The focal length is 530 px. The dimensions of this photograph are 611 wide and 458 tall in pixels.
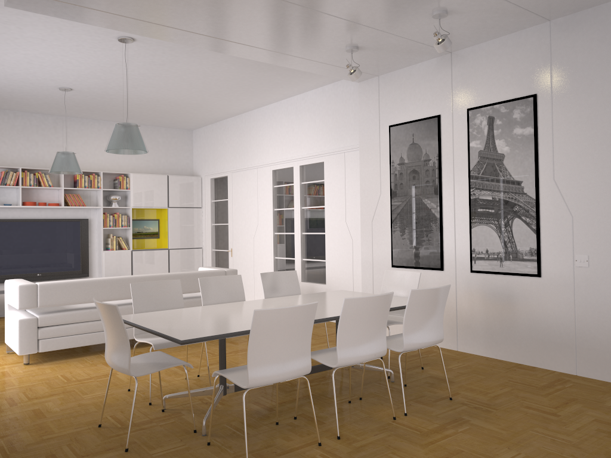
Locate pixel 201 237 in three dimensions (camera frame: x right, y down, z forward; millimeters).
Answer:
(-2141, 408, 10941)

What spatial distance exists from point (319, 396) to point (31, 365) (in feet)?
10.4

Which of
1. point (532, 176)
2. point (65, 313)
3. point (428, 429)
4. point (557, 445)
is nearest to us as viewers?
point (557, 445)

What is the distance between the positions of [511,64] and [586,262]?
2083mm

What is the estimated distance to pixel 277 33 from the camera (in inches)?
207

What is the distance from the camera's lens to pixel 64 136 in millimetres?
9694

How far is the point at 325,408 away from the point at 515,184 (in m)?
2.92

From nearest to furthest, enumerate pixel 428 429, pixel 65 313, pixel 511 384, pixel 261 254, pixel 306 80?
pixel 428 429
pixel 511 384
pixel 65 313
pixel 306 80
pixel 261 254

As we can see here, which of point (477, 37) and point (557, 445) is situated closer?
point (557, 445)

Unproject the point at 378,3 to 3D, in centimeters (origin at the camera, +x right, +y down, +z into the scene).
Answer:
(63, -186, 457)

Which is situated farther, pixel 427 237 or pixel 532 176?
pixel 427 237

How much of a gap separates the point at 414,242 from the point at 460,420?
2803 millimetres

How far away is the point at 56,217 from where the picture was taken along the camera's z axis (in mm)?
9499

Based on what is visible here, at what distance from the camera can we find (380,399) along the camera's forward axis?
4.27 meters

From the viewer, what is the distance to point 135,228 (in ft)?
34.1

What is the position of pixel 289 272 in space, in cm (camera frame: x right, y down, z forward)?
(-18, 60, 575)

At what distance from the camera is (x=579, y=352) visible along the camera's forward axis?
15.8 ft

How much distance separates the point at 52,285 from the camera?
5.64 metres

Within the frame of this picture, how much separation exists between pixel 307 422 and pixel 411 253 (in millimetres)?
3039

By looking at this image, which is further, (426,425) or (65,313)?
(65,313)

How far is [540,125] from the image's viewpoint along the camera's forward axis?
511 cm

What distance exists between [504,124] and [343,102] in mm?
2726

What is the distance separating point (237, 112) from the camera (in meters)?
9.60
